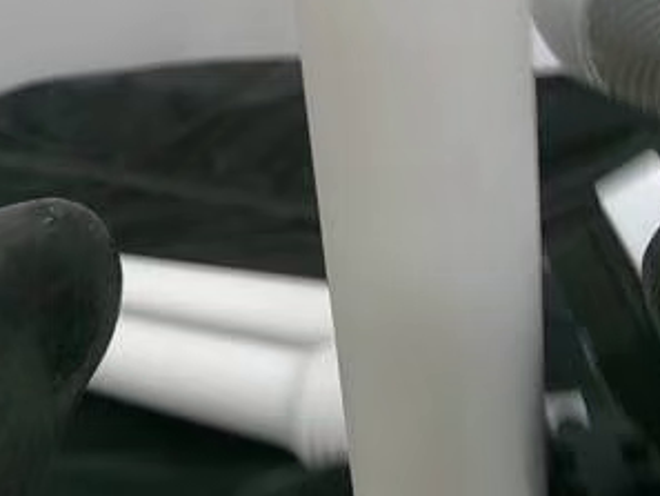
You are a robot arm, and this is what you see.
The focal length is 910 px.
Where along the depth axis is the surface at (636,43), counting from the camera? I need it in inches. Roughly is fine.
26 inches

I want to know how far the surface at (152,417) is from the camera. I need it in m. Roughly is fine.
0.34 meters

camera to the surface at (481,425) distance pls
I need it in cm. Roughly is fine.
14 centimeters

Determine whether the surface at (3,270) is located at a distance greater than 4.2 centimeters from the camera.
Yes

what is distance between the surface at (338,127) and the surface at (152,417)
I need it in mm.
243 millimeters

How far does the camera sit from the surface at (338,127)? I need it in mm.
123 millimeters

